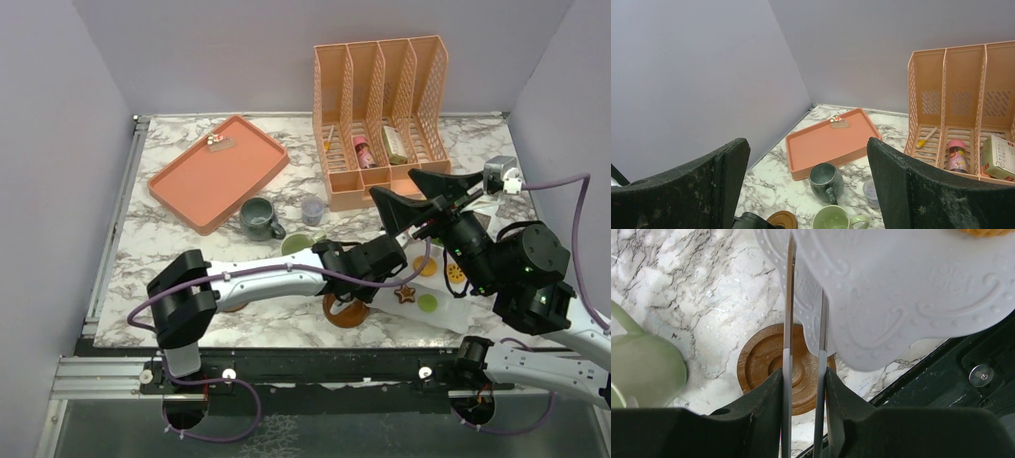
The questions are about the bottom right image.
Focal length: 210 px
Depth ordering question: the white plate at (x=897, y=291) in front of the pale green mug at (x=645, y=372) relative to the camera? Yes.
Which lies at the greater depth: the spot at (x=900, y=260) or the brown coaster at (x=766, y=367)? The brown coaster at (x=766, y=367).
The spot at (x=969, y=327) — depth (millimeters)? Roughly 79 mm.
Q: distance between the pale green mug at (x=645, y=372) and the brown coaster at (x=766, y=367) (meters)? Roughly 0.105 m.
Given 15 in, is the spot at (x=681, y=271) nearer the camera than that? Yes.
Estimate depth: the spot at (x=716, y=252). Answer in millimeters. Roughly 203 mm.
